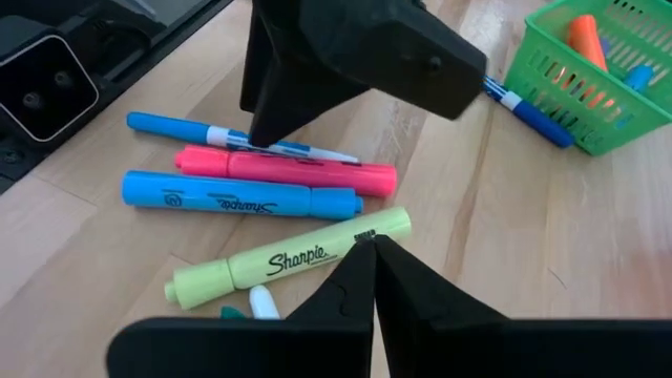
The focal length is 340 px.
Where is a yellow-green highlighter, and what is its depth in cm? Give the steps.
Location: (289, 257)
Opposite edges: (165, 294), (411, 222)
Apparent size = sqrt((411 - 165)^2 + (294 - 222)^2) = 256 px
Actual size: about 12.1 cm
Distance = focal length * actual size / apparent size = 340 * 12.1 / 256 = 16.1 cm
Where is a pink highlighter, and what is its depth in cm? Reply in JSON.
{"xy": [284, 167], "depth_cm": 18.3}
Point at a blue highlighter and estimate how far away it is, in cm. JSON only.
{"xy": [236, 196], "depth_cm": 17.1}
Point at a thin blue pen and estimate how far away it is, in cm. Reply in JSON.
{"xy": [227, 137], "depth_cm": 19.6}
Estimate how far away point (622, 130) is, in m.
0.22
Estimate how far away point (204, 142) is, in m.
0.20
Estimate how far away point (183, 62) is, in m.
0.23
